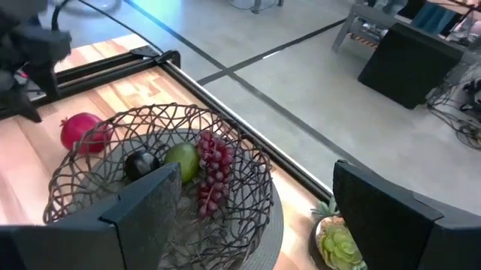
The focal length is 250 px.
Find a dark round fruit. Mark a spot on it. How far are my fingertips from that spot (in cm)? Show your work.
Where the fingertips would meet: at (263, 176), depth ≈ 10.9 cm
Dark round fruit: at (143, 163), depth ≈ 43.0 cm
Forward = object depth - fingertip depth = 43.0 - 10.9 = 32.1 cm
Right of the fingertips ≈ -18.0 cm
Down from the fingertips ≈ 3.3 cm
Straight-line distance = √(forward² + right² + down²) = √(32.1² + (-18.0)² + 3.3²) = 36.9 cm
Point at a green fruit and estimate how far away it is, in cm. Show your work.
Pixel: (183, 154)
Opposite edges: (173, 147), (196, 173)
Size in the image = √((196 - 173)² + (173 - 147)²) = 35 px
True size ≈ 6.2 cm
Distance = focal length × true size / size in the image = 250 × 6.2 / 35 = 44.3 cm
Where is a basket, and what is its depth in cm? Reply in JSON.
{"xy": [213, 243], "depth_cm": 40.2}
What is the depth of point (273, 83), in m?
2.263
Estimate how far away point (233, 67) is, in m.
2.317
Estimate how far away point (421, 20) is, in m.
2.110
